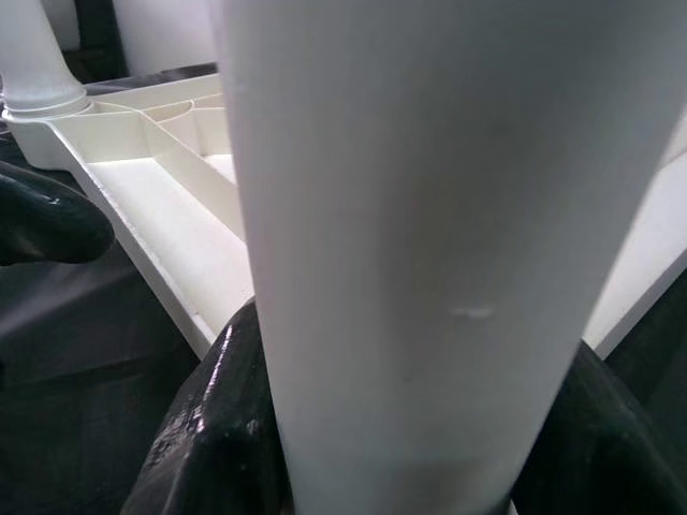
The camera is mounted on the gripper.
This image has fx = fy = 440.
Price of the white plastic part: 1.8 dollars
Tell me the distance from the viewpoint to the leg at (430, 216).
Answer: approx. 47 mm
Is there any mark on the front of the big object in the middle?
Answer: A small, pale scuff
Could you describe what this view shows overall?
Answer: A smooth white tapered column fills the middle of the view, with dark, shiny gripper fingers on either side of it near the bottom. Behind it is a white plastic piece with raised walls and compartments, with another white post standing at its corner. The surface around them is dark.
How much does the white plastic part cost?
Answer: 1.8 dollars
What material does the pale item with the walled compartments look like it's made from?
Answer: White plastic
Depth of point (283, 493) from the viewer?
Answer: approx. 62 mm
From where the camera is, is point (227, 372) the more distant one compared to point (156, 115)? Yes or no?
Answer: no
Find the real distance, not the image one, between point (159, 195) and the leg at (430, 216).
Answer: approx. 237 mm
